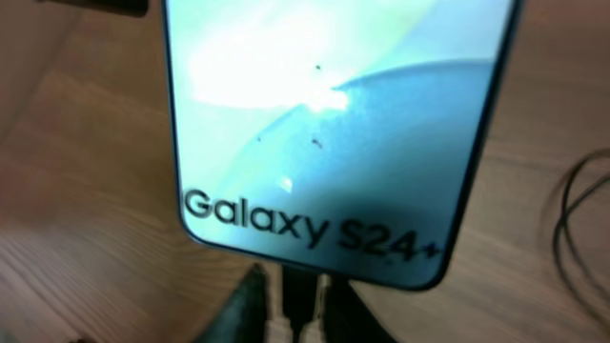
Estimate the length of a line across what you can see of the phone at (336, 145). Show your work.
Actual size ≈ 6.5 cm
Opposite edges: (173, 145), (481, 145)
Size in the image = 481 - 173 = 308 px
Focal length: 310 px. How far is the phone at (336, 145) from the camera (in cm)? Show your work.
Depth = focal length × actual size / size in the image = 310 × 6.5 / 308 = 6.5 cm
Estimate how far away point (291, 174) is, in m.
0.068
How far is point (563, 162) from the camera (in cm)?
35.8
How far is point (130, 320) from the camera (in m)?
0.447
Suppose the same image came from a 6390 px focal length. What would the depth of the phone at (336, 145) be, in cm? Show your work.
Depth = focal length × actual size / size in the image = 6390 × 6.5 / 308 = 134.9 cm
